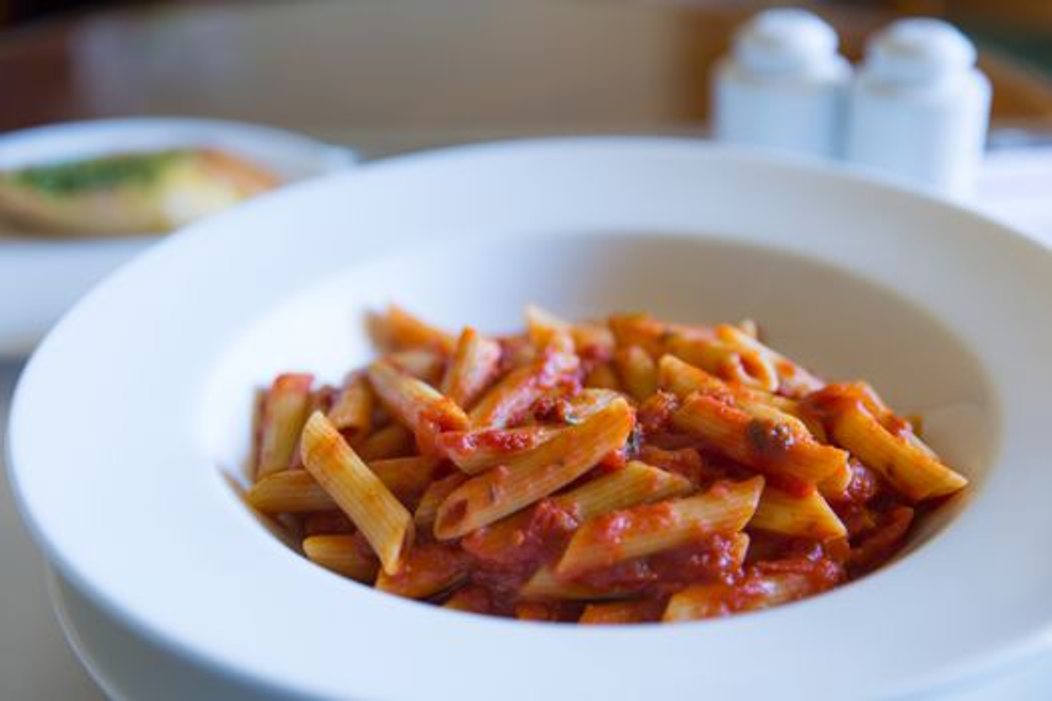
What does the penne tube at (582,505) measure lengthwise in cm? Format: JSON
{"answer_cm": 5.5}

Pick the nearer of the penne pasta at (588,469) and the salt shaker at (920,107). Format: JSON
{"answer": "penne pasta"}

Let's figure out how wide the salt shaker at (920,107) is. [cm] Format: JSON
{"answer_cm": 4.7}

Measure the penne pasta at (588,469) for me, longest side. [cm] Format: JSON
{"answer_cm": 17.6}

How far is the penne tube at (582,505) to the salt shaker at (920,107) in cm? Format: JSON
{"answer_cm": 24.1}

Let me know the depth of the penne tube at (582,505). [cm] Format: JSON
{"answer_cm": 46.7}

